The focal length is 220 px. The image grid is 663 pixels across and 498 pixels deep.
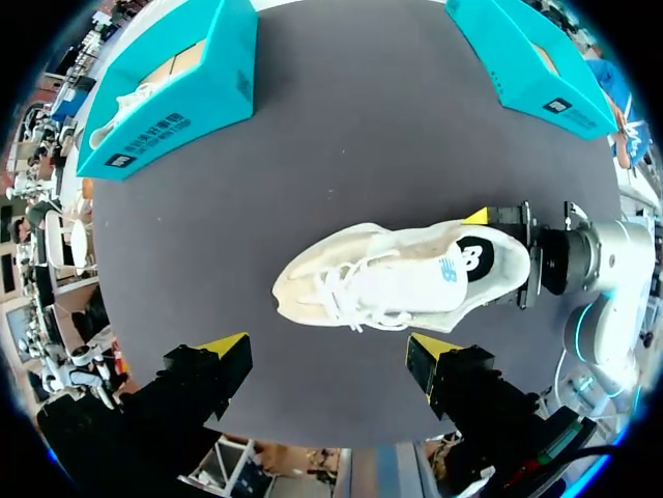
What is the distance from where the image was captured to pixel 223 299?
30.8cm

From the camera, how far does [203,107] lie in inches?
7.87

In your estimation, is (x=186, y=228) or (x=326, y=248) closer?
(x=326, y=248)

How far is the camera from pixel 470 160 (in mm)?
243

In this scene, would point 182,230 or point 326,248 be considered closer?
point 326,248

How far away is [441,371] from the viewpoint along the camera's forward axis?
0.068 meters

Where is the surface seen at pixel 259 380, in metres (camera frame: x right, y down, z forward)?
(-0.123, 0.221, 0.325)

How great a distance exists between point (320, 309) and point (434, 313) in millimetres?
113

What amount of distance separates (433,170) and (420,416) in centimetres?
42.4

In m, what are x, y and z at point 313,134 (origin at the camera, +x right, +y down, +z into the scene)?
(-0.022, -0.160, 0.262)

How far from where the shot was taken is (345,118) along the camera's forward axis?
0.255 meters

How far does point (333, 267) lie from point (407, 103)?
25.1 centimetres

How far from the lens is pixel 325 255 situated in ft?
0.744

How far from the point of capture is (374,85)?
0.242m

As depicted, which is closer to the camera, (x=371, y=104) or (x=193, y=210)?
(x=371, y=104)

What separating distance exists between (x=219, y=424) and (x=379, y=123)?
0.697 meters

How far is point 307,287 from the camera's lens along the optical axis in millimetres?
217

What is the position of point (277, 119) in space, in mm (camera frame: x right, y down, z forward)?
(-75, -190, 263)

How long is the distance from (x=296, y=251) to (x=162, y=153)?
0.309 metres

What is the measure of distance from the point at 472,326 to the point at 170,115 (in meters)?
0.529

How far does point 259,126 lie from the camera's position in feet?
0.874
